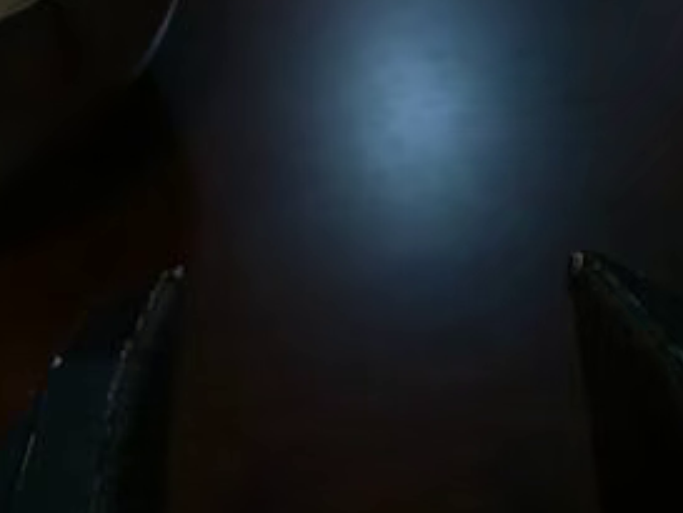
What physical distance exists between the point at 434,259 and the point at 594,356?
0.107 m

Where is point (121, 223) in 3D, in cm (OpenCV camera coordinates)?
(-4.9, -0.7, 22.5)

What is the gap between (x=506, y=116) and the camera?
243mm

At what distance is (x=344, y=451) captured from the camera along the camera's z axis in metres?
0.181

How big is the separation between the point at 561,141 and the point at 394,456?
0.092 meters

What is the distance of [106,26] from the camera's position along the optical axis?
194mm

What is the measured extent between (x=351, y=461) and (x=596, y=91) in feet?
0.383

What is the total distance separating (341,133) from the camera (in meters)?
0.243

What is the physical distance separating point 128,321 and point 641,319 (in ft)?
0.153

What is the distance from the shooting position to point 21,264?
21.8 cm

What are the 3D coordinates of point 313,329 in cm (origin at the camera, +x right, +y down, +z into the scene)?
(-0.6, 1.4, 20.2)

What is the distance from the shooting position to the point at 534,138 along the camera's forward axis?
237mm

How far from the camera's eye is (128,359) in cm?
8.8

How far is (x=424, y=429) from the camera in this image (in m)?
0.184

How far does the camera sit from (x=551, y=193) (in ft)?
0.736

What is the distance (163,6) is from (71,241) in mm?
55

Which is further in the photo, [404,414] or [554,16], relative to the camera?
[554,16]

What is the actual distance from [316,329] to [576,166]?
0.072 metres

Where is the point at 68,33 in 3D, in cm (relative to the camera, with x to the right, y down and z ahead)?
(-5.1, -4.1, 18.6)
